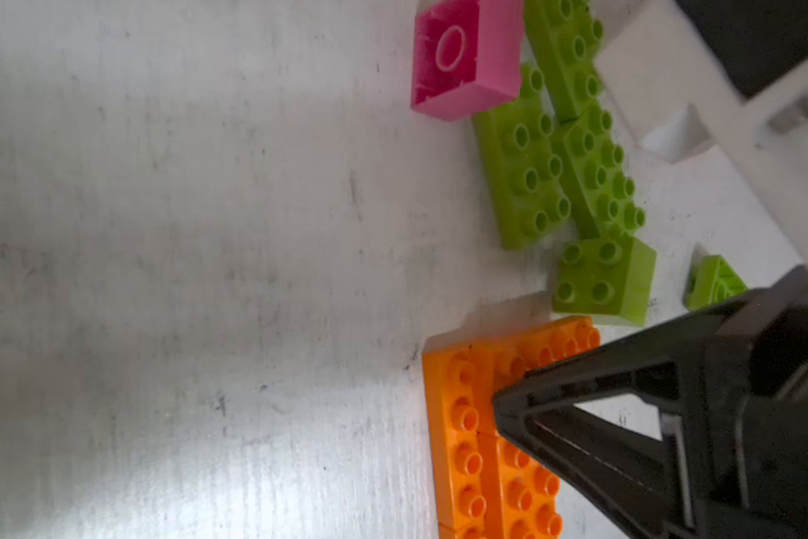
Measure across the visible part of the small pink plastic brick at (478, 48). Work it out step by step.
True size: about 3.6 cm
Edge pixels: (415, 45), (520, 50)
Apparent size = sqrt((520 - 415)^2 + (50 - 45)^2) = 105 px
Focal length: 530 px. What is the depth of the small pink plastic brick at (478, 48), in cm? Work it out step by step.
Depth = focal length * true size / apparent size = 530 * 3.6 / 105 = 18.2 cm
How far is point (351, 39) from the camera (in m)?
0.173
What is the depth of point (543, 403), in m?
0.176
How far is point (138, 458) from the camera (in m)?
0.143
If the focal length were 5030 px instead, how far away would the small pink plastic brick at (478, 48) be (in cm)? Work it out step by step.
Depth = focal length * true size / apparent size = 5030 * 3.6 / 105 = 172.5 cm
